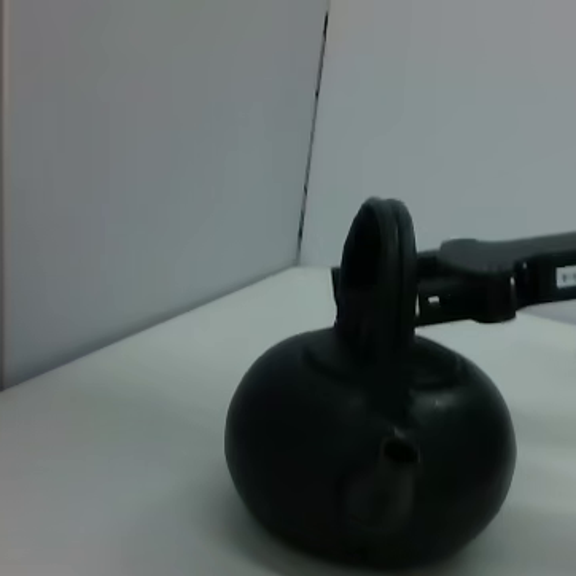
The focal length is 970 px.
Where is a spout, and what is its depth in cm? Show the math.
Pixel: (379, 494)
Endpoints: (351, 479), (414, 490)
Apparent span = sqrt((414 - 351)^2 + (490 - 479)^2) = 64 px
Physical span: about 2.5 cm
Distance = focal length * physical span / apparent span = 970 * 2.5 / 64 = 37.9 cm
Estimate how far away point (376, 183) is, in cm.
86.3
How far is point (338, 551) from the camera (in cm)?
41.2
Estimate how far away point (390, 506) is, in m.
0.361
